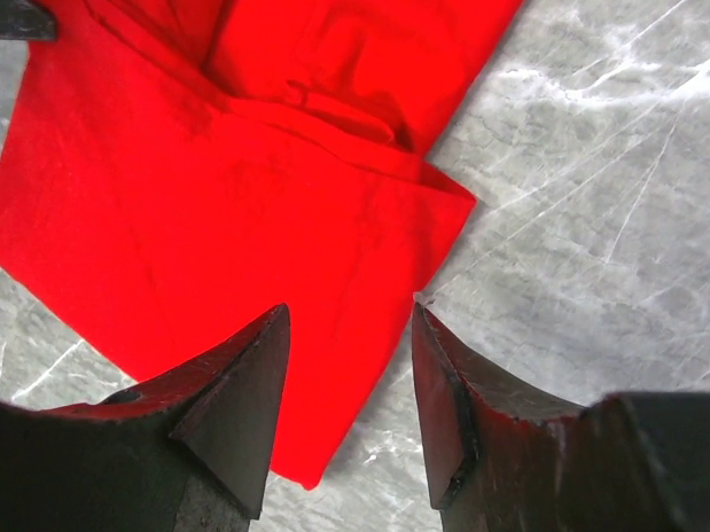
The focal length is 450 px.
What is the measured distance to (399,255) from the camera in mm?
195

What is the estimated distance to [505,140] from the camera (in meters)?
0.19

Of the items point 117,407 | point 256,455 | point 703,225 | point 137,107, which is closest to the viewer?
point 117,407

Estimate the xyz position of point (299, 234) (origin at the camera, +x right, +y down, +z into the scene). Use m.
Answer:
(-0.025, -0.014, 0.204)

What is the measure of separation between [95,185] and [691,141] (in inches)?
10.78

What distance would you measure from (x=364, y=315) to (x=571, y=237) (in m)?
0.10

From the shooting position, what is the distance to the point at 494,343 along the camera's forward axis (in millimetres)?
208

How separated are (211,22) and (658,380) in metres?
0.25

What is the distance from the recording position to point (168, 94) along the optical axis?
199 mm

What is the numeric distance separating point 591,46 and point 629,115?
30 millimetres

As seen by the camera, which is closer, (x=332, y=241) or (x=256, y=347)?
(x=256, y=347)

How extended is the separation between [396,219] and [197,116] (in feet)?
0.32

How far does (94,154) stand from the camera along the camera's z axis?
0.764 ft

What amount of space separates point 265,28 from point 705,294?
21.8cm

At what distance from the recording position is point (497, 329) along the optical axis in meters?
0.21

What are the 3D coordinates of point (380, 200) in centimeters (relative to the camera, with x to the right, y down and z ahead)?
(1.0, -2.7, 18.6)

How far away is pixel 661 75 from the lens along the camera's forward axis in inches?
6.37

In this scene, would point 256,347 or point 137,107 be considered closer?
point 256,347

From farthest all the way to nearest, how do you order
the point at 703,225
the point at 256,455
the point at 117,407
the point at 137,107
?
1. the point at 137,107
2. the point at 703,225
3. the point at 256,455
4. the point at 117,407

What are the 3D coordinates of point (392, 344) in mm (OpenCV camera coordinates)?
(18, 37, 213)

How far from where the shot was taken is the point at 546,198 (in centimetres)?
18.6

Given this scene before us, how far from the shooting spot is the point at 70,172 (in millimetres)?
243

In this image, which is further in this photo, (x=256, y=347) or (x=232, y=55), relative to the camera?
(x=232, y=55)
